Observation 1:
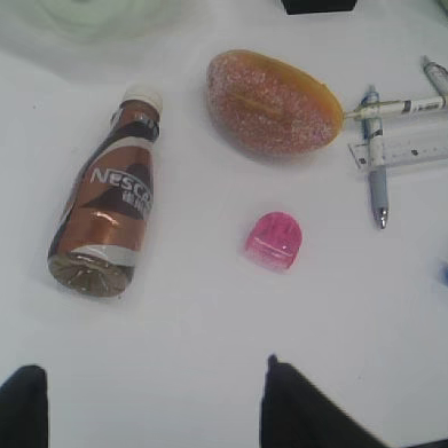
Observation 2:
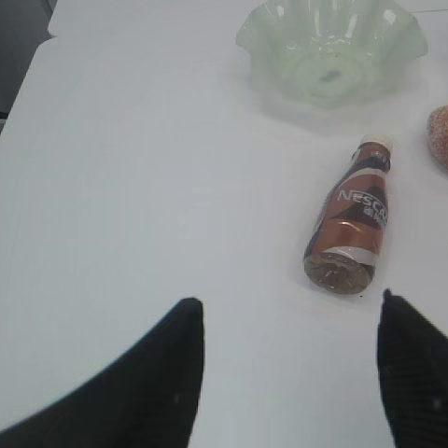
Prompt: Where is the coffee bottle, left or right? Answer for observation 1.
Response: left

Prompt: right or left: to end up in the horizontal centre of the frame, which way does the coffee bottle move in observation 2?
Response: left

